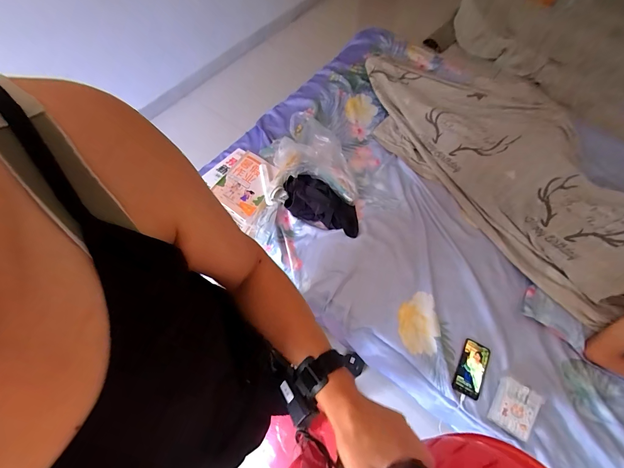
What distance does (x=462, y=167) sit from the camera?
1251 millimetres

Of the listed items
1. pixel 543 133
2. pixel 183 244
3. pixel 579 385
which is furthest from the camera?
pixel 543 133

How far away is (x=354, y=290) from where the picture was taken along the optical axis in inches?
44.45

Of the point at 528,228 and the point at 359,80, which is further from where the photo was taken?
the point at 359,80

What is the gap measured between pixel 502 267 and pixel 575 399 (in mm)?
439

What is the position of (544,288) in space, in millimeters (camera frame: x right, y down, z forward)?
(818, 193, 1052)

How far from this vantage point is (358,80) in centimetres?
149.3

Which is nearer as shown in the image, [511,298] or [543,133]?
[511,298]

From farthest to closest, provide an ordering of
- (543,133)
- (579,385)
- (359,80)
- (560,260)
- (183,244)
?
(359,80), (543,133), (560,260), (579,385), (183,244)

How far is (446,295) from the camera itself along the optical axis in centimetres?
107.7

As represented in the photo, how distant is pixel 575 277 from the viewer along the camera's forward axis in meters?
1.009

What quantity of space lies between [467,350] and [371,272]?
411 mm

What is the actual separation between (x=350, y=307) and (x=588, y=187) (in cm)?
101.3

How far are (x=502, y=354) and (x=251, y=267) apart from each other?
3.248ft

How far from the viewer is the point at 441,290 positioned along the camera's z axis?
1.088 meters

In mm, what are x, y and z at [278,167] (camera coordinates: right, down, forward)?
(-144, -286, 1277)

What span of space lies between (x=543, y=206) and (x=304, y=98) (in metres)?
1.160

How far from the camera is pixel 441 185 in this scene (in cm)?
128.0

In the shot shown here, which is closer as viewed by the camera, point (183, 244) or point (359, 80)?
point (183, 244)

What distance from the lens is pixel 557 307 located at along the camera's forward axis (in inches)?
39.71

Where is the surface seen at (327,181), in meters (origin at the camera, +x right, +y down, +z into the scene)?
(0.065, -0.224, 1.269)

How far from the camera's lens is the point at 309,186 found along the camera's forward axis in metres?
1.248

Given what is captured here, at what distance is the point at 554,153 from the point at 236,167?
122.9 cm
